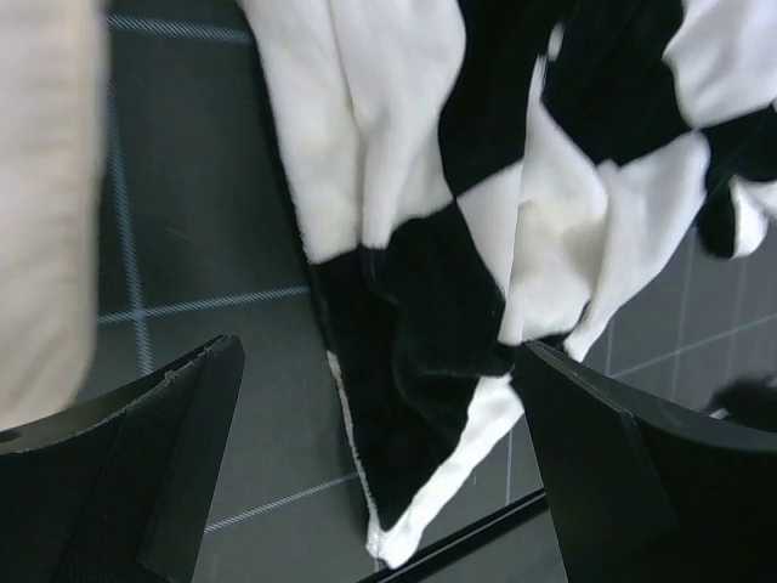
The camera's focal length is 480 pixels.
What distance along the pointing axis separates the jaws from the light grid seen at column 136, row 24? Still 0.11 m.
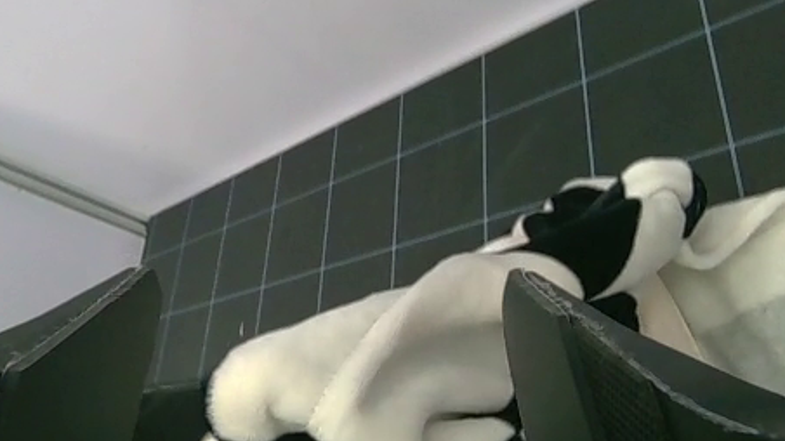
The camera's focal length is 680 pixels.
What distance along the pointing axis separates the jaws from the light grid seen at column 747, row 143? Still 0.26 m.
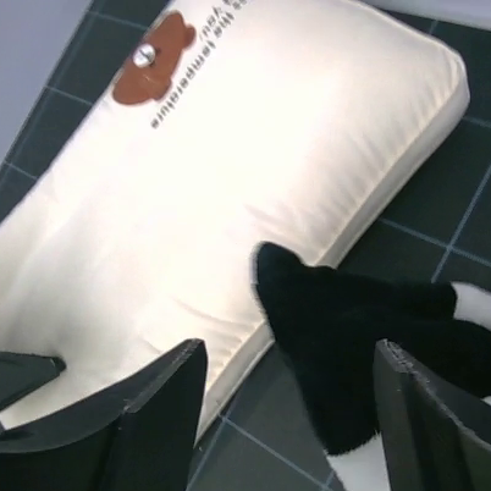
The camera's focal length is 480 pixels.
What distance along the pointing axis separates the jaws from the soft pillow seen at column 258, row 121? Still 0.25 m.
